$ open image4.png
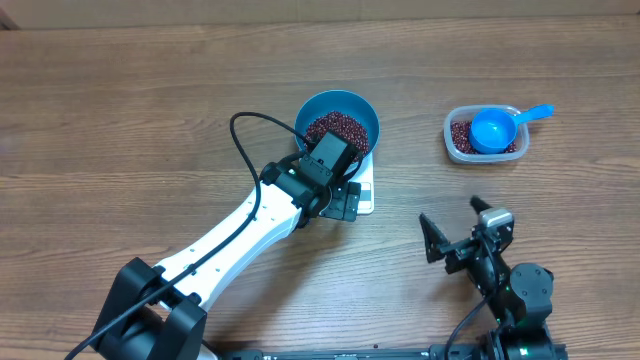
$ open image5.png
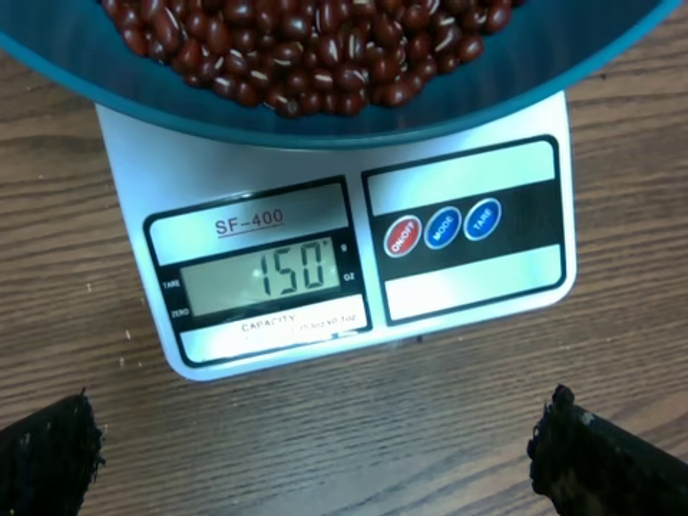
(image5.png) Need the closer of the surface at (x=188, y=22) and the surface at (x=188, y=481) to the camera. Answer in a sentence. Of the surface at (x=188, y=22) and the surface at (x=188, y=481), the one in front from the camera's view is the surface at (x=188, y=22).
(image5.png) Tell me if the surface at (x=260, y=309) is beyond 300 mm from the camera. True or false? false
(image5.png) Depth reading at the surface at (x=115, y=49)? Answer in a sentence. The surface at (x=115, y=49) has a depth from the camera of 104 mm.
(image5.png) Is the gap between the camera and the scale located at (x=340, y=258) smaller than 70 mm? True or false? false
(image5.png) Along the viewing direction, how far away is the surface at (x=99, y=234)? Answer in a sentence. The surface at (x=99, y=234) has a depth from the camera of 169 mm.
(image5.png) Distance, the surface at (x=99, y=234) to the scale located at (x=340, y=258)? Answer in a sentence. The vector from the surface at (x=99, y=234) to the scale located at (x=340, y=258) has a length of 90 mm.
